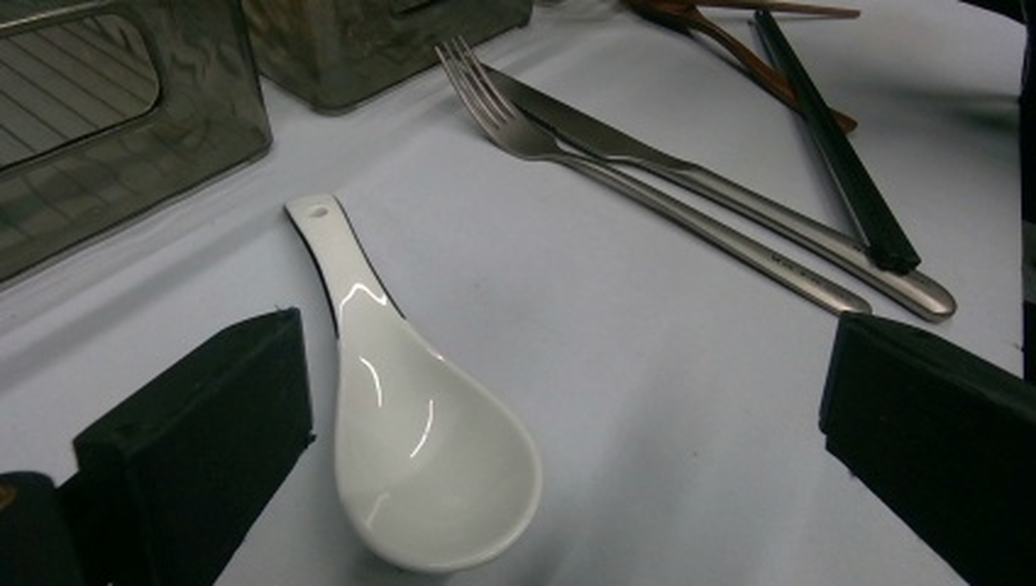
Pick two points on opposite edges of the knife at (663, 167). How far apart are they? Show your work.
Actual span ≈ 20.0 cm
Edges: (497, 85), (955, 311)
Apparent span = sqrt((955 - 497)^2 + (311 - 85)^2) = 511 px
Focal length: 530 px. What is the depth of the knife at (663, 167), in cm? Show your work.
Distance from the camera = focal length * actual span / apparent span = 530 * 20.0 / 511 = 20.7 cm
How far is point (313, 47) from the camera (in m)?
0.199
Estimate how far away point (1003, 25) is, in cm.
40.6
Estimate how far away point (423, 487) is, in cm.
11.6
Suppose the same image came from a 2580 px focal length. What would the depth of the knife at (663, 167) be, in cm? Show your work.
Distance from the camera = focal length * actual span / apparent span = 2580 * 20.0 / 511 = 101.0 cm
